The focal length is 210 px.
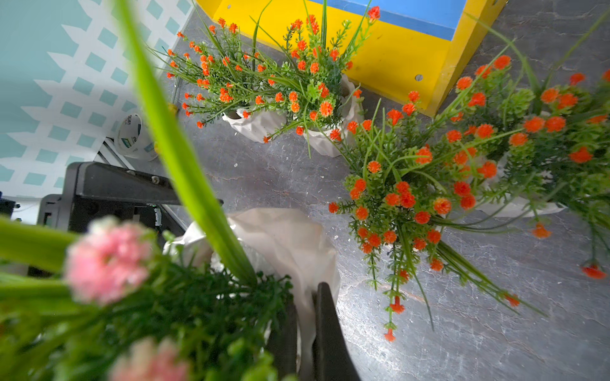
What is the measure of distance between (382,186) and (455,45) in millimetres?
134

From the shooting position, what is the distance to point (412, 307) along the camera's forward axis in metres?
0.270

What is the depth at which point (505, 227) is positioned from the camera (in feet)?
0.818

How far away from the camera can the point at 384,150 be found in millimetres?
151

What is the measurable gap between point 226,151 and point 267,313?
1.249ft

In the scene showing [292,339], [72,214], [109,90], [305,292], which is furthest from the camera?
[109,90]

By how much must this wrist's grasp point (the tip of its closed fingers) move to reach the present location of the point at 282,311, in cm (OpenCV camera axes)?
(-0.7, -0.8, -1.7)

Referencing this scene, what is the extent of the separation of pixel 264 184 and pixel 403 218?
264mm

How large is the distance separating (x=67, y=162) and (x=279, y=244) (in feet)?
2.392

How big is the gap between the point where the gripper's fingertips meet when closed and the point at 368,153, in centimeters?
10.2

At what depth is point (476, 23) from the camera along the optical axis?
0.520ft

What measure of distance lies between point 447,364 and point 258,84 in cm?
37.2

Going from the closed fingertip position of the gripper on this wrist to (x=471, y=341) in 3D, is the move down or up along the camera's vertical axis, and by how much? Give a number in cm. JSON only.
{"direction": "down", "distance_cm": 11.7}

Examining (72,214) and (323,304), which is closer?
(323,304)

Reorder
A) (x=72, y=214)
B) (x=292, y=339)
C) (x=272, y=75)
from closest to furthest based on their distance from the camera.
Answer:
(x=292, y=339) → (x=72, y=214) → (x=272, y=75)

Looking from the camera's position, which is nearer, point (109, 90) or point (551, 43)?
point (551, 43)

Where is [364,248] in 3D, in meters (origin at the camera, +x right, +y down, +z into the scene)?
(0.049, 0.045, 0.159)

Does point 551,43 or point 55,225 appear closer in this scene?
point 55,225

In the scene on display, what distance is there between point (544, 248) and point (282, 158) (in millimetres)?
347

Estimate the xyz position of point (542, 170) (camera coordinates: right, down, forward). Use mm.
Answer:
(165, -9, 145)

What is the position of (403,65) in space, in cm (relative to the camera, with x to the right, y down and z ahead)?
(15.1, -16.2, 31.2)

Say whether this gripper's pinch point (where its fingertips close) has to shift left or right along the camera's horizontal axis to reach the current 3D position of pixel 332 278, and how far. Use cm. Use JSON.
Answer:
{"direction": "right", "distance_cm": 1.8}

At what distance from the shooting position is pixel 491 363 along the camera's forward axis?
235mm

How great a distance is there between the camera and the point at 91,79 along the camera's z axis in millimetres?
500

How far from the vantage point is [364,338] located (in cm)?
28.3

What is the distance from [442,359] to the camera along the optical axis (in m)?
0.251

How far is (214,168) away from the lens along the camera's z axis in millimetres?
423
